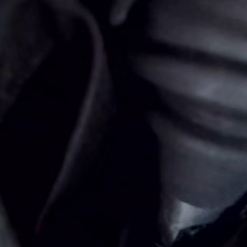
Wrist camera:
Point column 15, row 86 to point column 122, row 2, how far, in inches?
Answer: ~1.2 inches
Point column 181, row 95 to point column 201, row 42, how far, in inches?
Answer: ~0.5 inches
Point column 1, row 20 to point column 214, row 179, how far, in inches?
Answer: ~2.6 inches
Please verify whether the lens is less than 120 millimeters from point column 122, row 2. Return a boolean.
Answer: True
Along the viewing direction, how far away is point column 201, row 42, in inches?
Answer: ~2.0 inches
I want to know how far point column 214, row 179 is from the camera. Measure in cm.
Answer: ~6.1 centimeters
